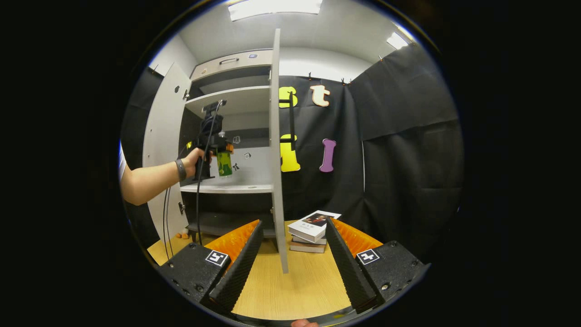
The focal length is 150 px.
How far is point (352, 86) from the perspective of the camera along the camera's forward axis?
1265mm

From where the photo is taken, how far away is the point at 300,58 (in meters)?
1.212

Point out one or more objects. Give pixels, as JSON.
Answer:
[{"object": "wooden worktop", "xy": [295, 290]}]

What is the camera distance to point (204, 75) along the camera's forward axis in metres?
0.495

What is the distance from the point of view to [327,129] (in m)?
1.151

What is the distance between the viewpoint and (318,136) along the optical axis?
1118 mm

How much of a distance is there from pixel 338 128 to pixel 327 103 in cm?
28.2

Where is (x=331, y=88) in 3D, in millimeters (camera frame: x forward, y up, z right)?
(1213, 894, 406)

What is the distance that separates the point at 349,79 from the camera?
1.357 m

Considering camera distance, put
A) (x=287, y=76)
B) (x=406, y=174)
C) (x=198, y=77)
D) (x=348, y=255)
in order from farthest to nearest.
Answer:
(x=287, y=76) → (x=406, y=174) → (x=198, y=77) → (x=348, y=255)

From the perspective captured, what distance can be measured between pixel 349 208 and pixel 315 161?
616mm

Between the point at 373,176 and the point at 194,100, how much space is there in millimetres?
1440

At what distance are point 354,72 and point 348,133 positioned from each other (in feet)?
3.750

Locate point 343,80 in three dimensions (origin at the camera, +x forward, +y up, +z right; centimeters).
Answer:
(132.0, 115.0, 61.7)

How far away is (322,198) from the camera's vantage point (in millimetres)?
1156

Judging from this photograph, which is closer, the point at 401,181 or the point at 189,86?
the point at 189,86

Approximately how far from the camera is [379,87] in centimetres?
91.8

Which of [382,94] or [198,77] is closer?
[198,77]
